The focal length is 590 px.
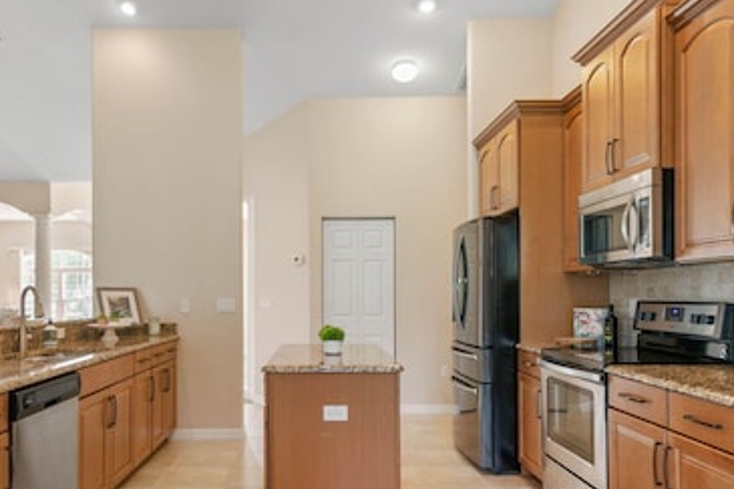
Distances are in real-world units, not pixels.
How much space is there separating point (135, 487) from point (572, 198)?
3.32 metres

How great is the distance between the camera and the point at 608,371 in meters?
2.75

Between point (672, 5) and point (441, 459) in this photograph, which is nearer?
point (672, 5)

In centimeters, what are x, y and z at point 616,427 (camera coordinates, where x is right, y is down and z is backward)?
(108, 81, -268)

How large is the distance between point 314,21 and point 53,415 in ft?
12.5

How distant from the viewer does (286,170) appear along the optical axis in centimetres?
629

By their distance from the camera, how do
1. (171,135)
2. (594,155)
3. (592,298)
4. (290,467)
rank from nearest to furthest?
(290,467) < (594,155) < (592,298) < (171,135)

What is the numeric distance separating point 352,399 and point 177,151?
3117mm

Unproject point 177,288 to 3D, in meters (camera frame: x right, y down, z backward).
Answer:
(-1.63, 0.38, -4.91)

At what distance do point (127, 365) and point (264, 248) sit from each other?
277cm

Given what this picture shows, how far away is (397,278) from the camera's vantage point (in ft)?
20.1

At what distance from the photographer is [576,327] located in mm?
3866

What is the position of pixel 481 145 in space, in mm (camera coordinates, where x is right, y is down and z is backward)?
(870, -755, -4839)

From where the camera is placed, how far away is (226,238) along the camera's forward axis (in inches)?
195

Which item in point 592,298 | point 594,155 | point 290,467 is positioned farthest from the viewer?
point 592,298

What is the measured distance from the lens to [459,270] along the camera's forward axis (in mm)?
4505

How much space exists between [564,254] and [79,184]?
7.43 meters

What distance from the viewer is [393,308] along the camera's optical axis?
6.12 meters

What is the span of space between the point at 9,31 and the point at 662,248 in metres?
5.18

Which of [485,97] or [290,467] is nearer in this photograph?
[290,467]

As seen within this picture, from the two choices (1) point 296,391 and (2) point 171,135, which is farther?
(2) point 171,135

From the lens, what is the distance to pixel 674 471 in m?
2.26

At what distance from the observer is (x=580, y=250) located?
11.7ft
